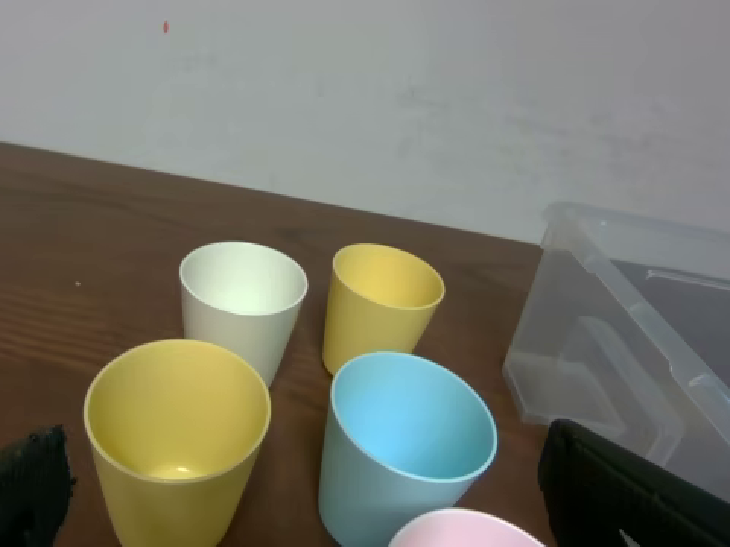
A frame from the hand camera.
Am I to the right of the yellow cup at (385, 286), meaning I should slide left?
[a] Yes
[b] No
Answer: [b]
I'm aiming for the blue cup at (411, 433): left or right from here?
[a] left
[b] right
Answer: [b]
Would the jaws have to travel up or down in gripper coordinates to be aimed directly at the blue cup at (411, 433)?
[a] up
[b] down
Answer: [b]
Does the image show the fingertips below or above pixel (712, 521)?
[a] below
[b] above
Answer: [b]
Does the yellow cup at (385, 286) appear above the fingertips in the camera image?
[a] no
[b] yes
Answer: [b]
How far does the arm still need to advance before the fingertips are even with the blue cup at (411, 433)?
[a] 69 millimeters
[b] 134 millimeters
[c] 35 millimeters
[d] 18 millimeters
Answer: [b]
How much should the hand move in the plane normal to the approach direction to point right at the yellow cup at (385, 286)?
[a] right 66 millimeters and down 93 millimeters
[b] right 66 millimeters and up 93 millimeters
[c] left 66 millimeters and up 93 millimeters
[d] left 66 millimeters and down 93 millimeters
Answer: [a]
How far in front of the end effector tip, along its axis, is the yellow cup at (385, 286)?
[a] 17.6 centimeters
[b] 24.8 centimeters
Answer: [b]
